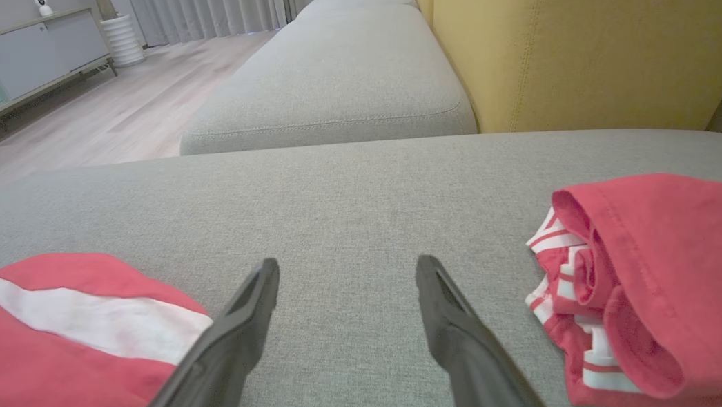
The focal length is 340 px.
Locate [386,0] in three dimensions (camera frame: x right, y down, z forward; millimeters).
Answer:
(109, -871, 1556)

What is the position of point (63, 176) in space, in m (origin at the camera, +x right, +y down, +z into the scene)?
(-0.429, -0.041, 0.464)

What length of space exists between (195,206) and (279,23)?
11.999 ft

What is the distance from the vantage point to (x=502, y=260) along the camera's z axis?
0.236m

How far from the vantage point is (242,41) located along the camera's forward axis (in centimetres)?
324.9

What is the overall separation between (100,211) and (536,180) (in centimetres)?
44.2

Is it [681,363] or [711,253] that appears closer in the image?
[681,363]

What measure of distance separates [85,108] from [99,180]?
7.394ft

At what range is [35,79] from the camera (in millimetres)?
2024

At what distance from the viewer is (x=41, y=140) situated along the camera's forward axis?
1722 millimetres

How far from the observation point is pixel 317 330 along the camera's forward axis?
0.204 metres

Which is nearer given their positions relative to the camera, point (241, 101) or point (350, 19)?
point (241, 101)

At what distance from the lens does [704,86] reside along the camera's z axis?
1.563 ft

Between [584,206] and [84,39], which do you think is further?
[84,39]

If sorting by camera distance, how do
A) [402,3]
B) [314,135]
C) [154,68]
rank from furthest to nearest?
1. [154,68]
2. [402,3]
3. [314,135]

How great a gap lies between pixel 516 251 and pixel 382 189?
0.421 feet

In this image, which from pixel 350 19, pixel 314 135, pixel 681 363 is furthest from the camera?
pixel 350 19

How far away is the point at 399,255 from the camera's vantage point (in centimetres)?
24.7

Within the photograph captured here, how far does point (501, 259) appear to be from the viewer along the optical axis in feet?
0.779

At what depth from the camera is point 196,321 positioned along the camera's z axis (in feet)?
0.584

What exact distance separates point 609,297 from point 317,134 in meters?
0.505

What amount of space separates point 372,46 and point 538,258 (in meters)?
0.757

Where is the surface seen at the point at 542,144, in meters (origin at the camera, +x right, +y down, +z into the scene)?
(0.195, -0.062, 0.383)
